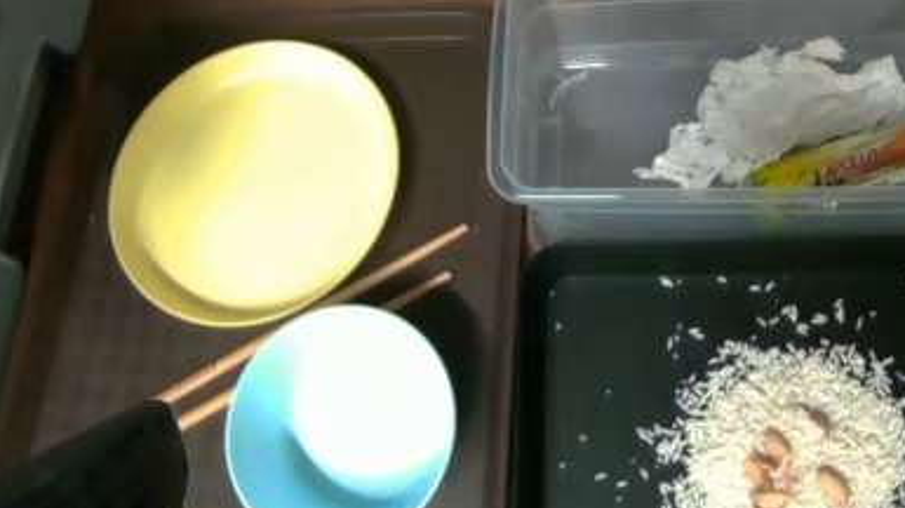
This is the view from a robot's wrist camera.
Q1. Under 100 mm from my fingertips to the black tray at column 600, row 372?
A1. No

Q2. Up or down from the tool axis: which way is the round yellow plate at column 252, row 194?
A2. down

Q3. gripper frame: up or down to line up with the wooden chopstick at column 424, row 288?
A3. down

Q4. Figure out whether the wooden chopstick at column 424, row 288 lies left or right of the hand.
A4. left

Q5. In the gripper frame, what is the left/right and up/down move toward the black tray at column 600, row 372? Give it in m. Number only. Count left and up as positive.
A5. (-0.026, -0.196)

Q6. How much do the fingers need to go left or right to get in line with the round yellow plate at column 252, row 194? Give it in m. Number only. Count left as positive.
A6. 0.192

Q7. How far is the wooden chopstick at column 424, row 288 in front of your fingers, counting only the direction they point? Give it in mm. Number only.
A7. 314

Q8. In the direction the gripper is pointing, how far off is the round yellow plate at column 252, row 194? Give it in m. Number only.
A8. 0.366

